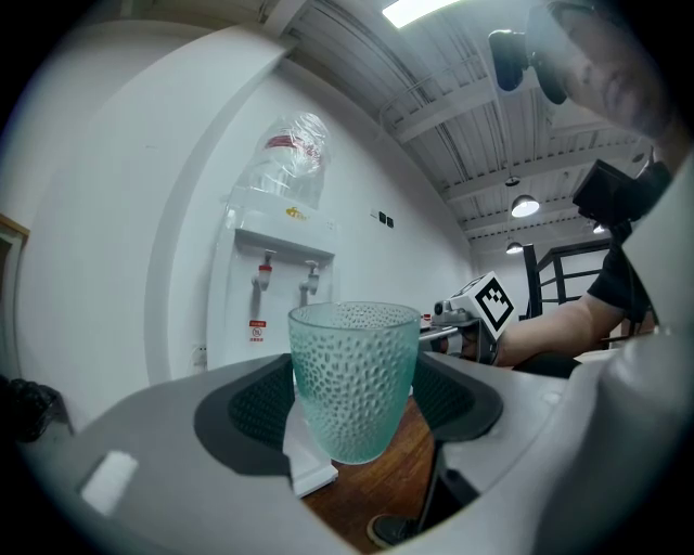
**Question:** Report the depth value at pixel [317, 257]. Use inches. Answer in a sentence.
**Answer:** Measured from the camera, pixel [317, 257] is 16.9 inches away.

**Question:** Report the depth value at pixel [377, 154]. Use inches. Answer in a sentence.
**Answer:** Measured from the camera, pixel [377, 154] is 60.9 inches away.

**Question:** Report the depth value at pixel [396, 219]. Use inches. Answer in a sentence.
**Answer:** Measured from the camera, pixel [396, 219] is 63.4 inches away.

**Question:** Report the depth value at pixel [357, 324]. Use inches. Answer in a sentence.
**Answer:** Measured from the camera, pixel [357, 324] is 4.2 inches away.

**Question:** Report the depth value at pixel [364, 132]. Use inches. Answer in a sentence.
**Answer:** Measured from the camera, pixel [364, 132] is 57.0 inches away.

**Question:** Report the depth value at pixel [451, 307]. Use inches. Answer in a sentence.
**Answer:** Measured from the camera, pixel [451, 307] is 8.5 inches away.

